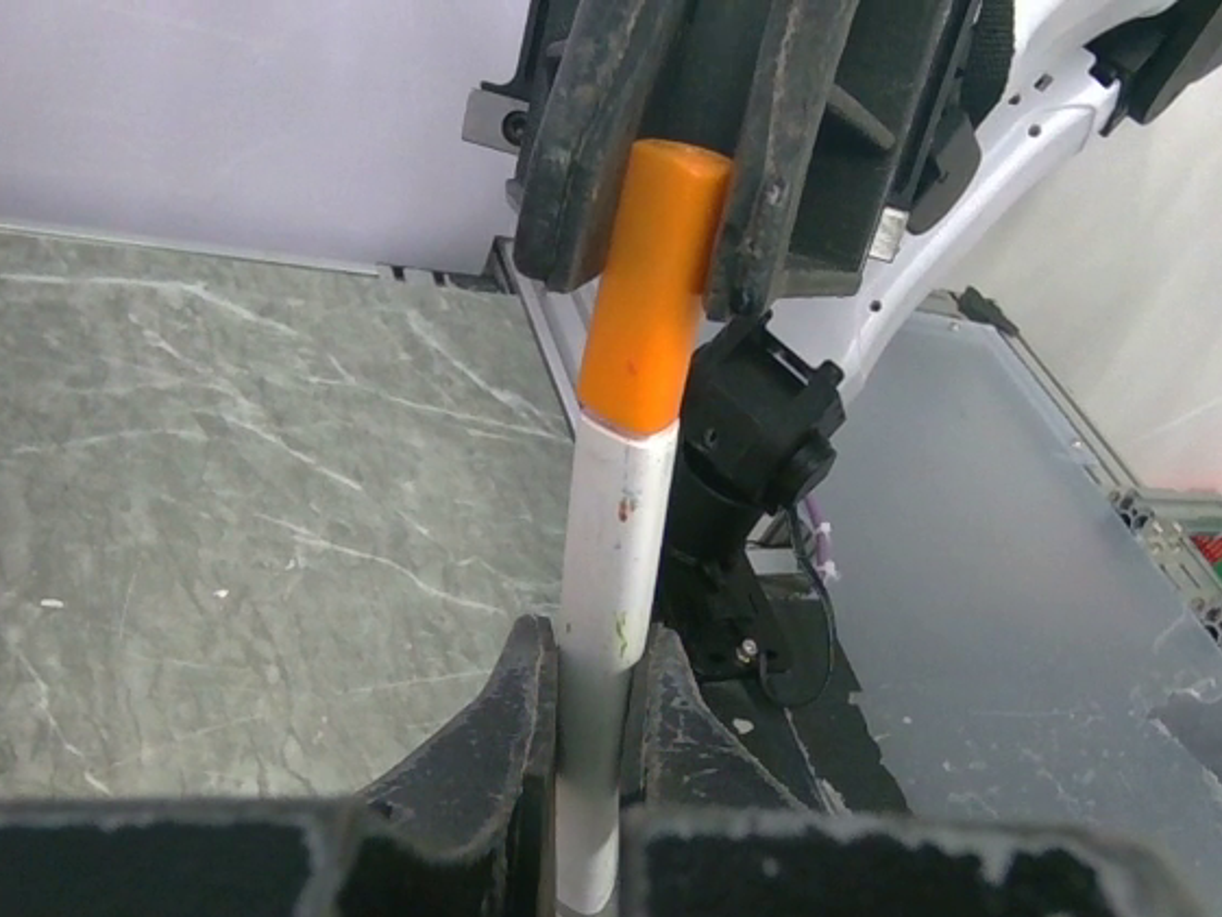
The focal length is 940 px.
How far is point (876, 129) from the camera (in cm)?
14.4
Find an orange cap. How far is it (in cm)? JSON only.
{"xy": [648, 310], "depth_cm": 9.8}
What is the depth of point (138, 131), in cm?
56.7
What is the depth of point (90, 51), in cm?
52.5
